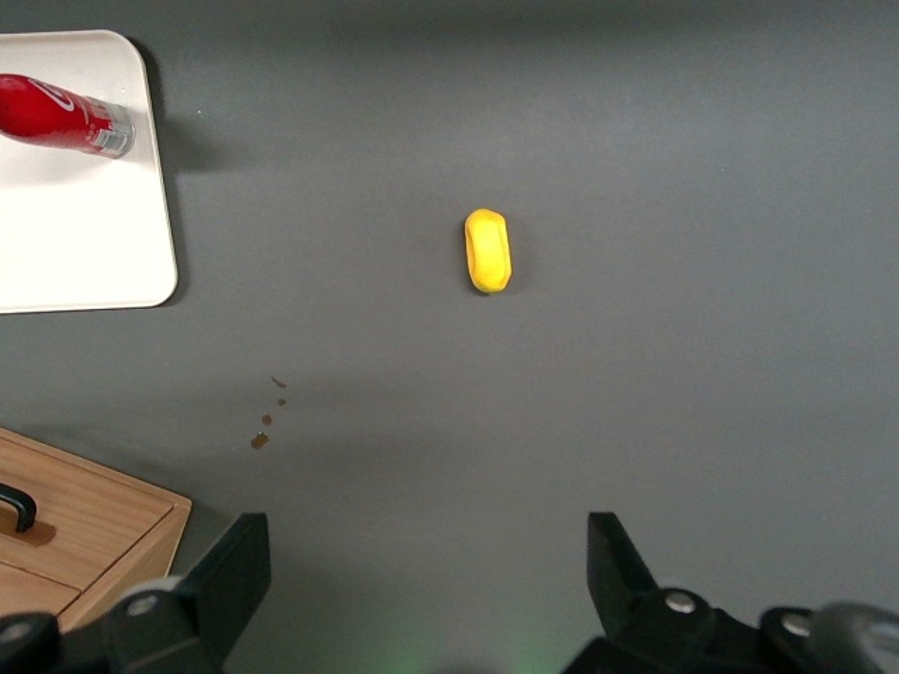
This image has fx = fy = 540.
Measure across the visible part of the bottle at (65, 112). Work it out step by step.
Real size ~ 4.9 cm
Edges: (55, 147), (71, 93)
Size in pixels = sqrt((71 - 55)**2 + (147 - 93)**2) = 56 px
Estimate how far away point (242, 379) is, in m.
0.590
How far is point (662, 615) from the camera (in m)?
0.091
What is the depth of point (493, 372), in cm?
59.0
